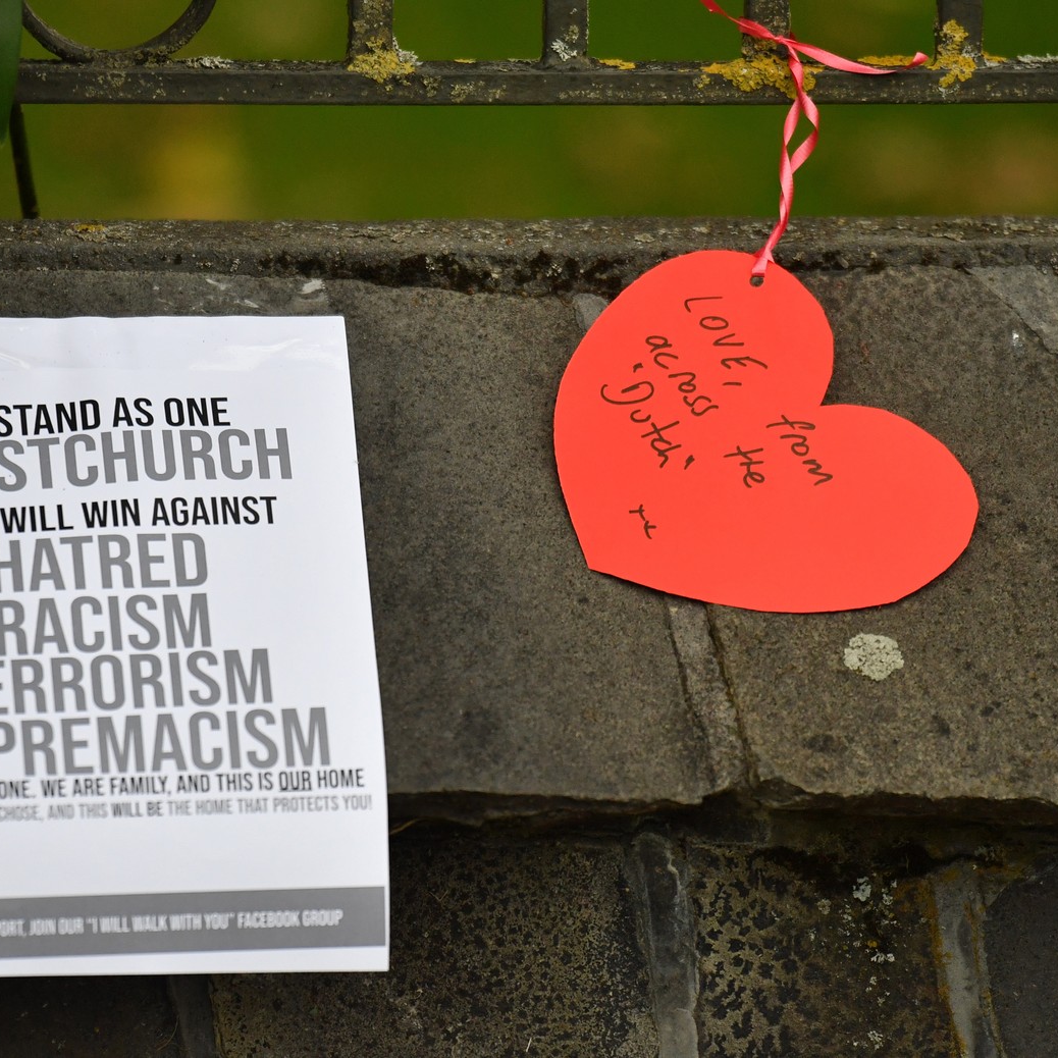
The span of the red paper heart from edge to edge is 16.8 cm.
